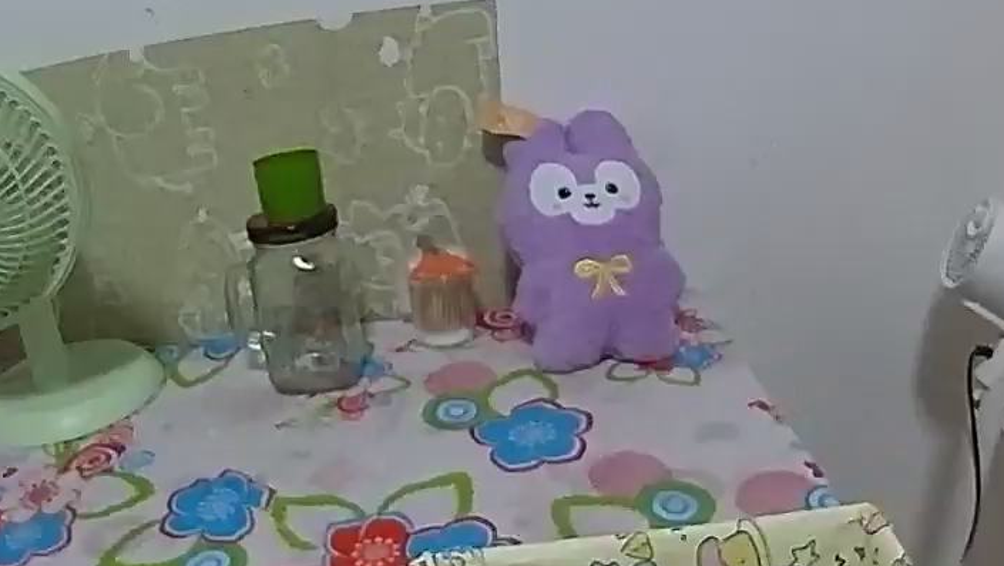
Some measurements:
Viewing this image upside down (turned, not mirrored), which side of the green lid is the purple plush bunny on, right or left? Answer: Left.
From the camera's view, is it untrue that the green lid is not to the right of the purple plush bunny? Answer: No.
In a y-up frame laid over the photo, is the y component of the offset vector from the green lid toward the purple plush bunny negative or positive? Answer: Negative.
